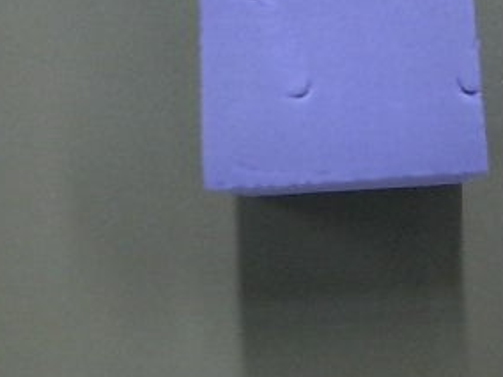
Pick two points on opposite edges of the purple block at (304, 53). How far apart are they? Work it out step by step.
Real size: about 6.0 cm
Edge pixels: (202, 59), (476, 43)
Size in the image = sqrt((476 - 202)^2 + (59 - 43)^2) = 274 px
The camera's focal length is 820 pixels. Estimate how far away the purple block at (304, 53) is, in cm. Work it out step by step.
Depth = focal length * real size / size in the image = 820 * 6.0 / 274 = 18.0 cm
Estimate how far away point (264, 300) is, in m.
0.230
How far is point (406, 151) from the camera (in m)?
0.174
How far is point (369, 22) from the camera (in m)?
0.179
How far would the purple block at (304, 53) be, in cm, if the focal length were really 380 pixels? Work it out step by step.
Depth = focal length * real size / size in the image = 380 * 6.0 / 274 = 8.3 cm
